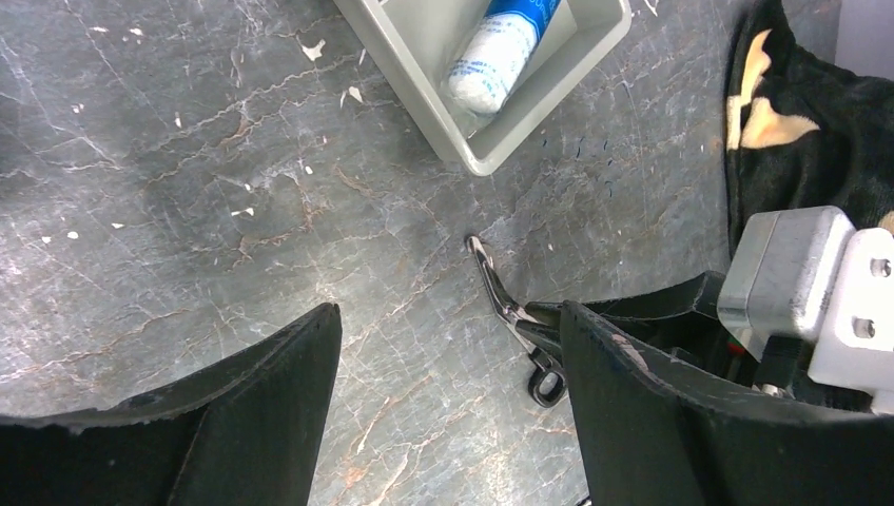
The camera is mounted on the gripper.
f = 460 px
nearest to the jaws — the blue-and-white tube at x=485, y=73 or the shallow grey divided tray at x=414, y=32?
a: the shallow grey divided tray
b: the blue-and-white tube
b
